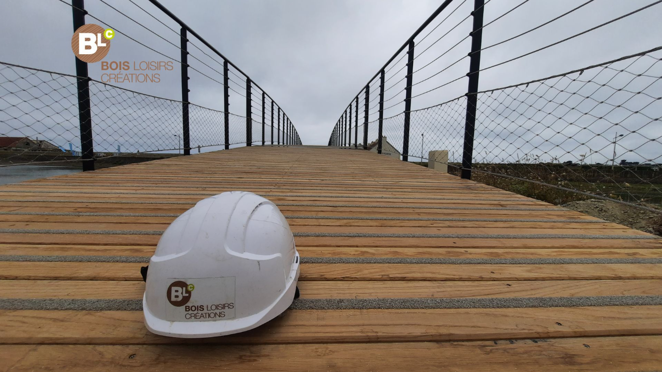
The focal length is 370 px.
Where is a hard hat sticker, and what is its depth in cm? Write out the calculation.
Location: (199, 299)
Edge pixels: (164, 301), (234, 297)
Span in pixels = sqrt((234 - 164)^2 + (301 - 297)^2) = 70 px
Actual span: about 9.7 cm
Distance from the camera = focal length * actual span / span in pixels = 370 * 9.7 / 70 = 51.3 cm
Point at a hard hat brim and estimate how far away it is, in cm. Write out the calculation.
Location: (222, 324)
Edge pixels: (150, 331), (292, 300)
Span in pixels = sqrt((292 - 150)^2 + (331 - 300)^2) = 145 px
Actual span: about 20.1 cm
Distance from the camera = focal length * actual span / span in pixels = 370 * 20.1 / 145 = 51.3 cm
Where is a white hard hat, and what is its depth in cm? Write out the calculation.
Location: (222, 268)
Edge pixels: (145, 323), (286, 221)
Span in pixels = sqrt((286 - 145)^2 + (323 - 221)^2) = 174 px
Actual span: about 25.4 cm
Distance from the camera = focal length * actual span / span in pixels = 370 * 25.4 / 174 = 54.0 cm
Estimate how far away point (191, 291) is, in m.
0.510
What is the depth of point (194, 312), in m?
0.512
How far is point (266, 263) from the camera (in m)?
0.556
